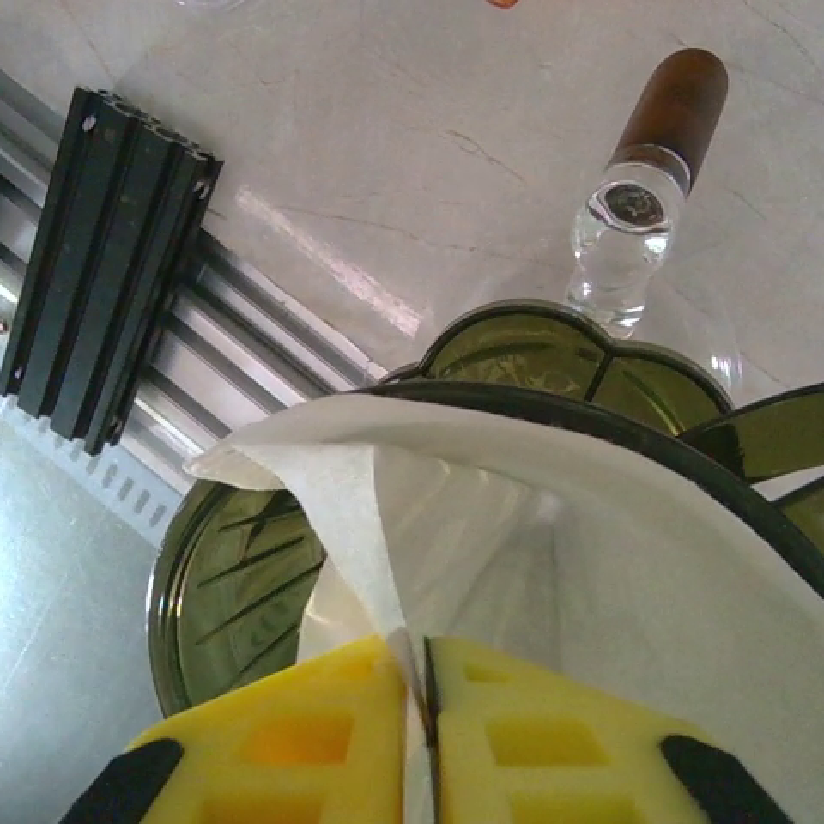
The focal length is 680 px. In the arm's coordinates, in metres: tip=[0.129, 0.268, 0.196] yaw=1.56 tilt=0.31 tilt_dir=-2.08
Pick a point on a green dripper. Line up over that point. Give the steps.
Green dripper: at (553, 335)
Spot straight below the gripper: (543, 362)
Offset right in the image: about 0.011 m
Offset up in the image: about 0.032 m
Image right, in the arm's axes = (cos(yaw), sin(yaw)) = (cos(1.56), sin(1.56)) = (0.011, 1.000)
Image up, in the arm's axes = (-sin(yaw), cos(yaw)) = (-1.000, 0.011)
Move = offset right * image right + offset up * image up = 0.011 * (0.011, 1.000) + 0.032 * (-1.000, 0.011) = (-0.032, 0.011) m
Target = tip + move = (0.129, 0.268) + (-0.032, 0.011) = (0.097, 0.279) m
Length of the move = sqrt((-0.032)^2 + 0.011^2) = 0.034 m
Lined up before moving (within 0.02 m)? 0.034 >= 0.02, so no
